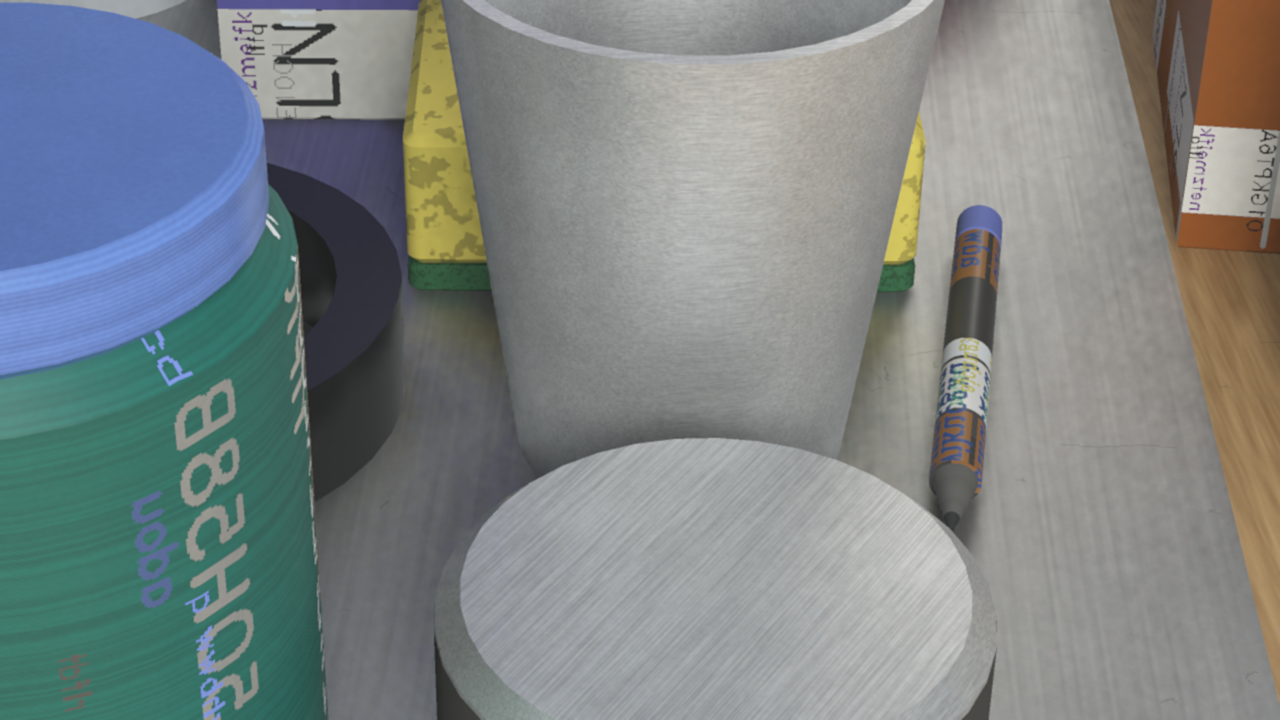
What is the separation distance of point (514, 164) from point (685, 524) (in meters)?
0.07

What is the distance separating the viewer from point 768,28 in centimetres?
49.0

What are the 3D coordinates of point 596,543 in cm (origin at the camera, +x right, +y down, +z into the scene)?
(-0.7, 2.8, 41.3)

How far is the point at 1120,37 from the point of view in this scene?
64.0 centimetres

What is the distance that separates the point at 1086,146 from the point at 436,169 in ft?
0.51

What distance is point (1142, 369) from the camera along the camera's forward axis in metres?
0.52

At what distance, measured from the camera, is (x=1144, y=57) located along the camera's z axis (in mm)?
632

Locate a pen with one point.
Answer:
(966, 363)

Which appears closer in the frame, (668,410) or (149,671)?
(149,671)

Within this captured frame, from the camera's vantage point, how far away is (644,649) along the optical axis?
1.287ft

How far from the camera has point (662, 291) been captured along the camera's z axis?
17.31 inches

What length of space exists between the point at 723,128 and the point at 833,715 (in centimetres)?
9.5

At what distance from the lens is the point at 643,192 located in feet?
1.40

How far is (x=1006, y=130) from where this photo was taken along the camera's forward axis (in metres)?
0.60

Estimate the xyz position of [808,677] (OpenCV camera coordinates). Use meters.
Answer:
(0.024, 0.046, 0.388)

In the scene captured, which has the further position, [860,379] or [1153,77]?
[1153,77]

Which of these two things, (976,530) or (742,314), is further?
(976,530)

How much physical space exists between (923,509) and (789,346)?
44mm
